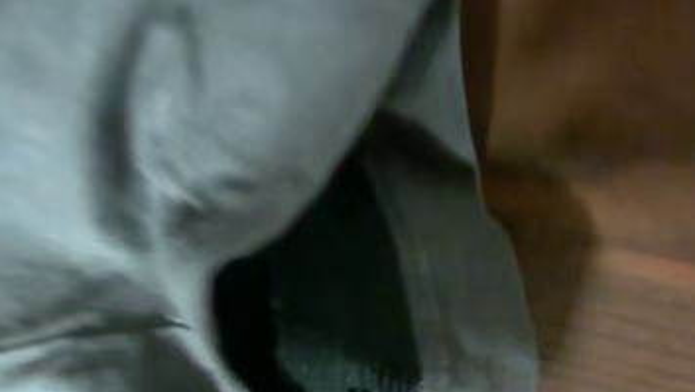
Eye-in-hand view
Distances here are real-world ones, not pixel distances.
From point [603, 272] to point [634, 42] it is forty-four millimetres.
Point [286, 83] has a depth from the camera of one hundred thirty millimetres.
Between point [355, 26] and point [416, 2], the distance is twelve millimetres.
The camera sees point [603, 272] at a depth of one hundred thirty-five millimetres.
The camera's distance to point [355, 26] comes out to one hundred twenty-six millimetres.
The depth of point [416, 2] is one hundred twenty-three millimetres.
